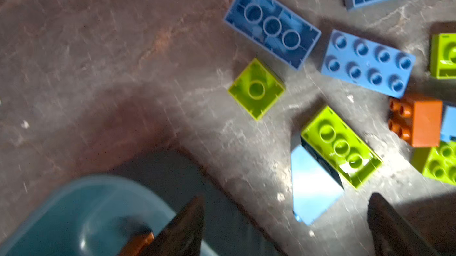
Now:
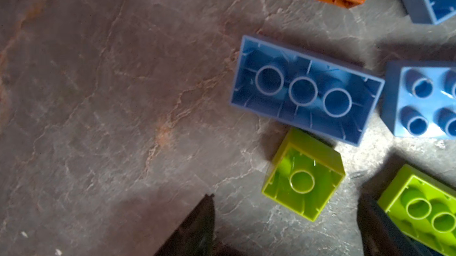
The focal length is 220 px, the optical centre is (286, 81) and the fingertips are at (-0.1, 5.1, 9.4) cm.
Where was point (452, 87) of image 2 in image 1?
[357, 46]
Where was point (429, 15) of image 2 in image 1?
[351, 0]
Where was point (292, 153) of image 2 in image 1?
[255, 66]
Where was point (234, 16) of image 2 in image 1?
out of view
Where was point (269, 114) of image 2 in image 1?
[247, 35]
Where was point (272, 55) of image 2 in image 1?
[258, 1]
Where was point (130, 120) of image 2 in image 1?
[138, 24]
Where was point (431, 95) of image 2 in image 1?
[345, 48]
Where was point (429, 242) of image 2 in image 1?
[330, 161]
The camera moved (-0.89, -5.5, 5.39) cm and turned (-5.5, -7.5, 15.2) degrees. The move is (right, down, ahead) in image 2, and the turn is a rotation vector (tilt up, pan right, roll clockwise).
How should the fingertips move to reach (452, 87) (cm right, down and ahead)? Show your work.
Match in image 1: (357, 46)
Lens distortion: small
Without the rotation = (357, 46) rotated by (5.5, 7.5, -15.2) degrees = (377, -1)
Disparity in y = -1 - 87 = -88 px
Pixels from centre = -1 - 81 = -82 px
Depth = (focal length * move down - pixels from centre * move ahead) / disparity = (220 * (-5.5) - (-82) * 5.39) / (-88) = (-1210 - (-441.98)) / (-88) = -768.02 / (-88) = 8.7 cm
Right of the camera = (x - centre x) * depth / focal length = (452 - 286) * 8.7 / 220 = 6.6 cm
Down from the camera = (y - centre y) * depth / focal length = (87 - 81) * 8.7 / 220 = 0.2 cm
Offset = (right, down, depth) - fingertips = (6.6, 0.2, 8.7) - (-0.1, 5.1, 9.4) = (6.7, -4.9, -0.7) cm
Between the fingers? no
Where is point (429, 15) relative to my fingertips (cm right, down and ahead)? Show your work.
Match in image 1: (351, 0)
Lens distortion: small
Without the rotation = (351, 0) rotated by (5.5, 7.5, -15.2) degrees = (358, -49)
Disparity in x = 358 - 429 = -71 px
Pixels from centre = 358 - 286 = 72 px
Depth = (focal length * move right - pixels from centre * move ahead) / disparity = (220 * (-0.89) - 72 * 5.39) / (-71) = (-195.8 - 388.08) / (-71) = -583.88 / (-71) = 8.2 cm
Right of the camera ~ 5.4 cm
Down from the camera ~ -2.3 cm
Offset = (right, down, depth) - fingertips = (5.4, -2.3, 8.2) - (-0.1, 5.1, 9.4) = (5.5, -7.4, -1.2) cm
Between the fingers? no
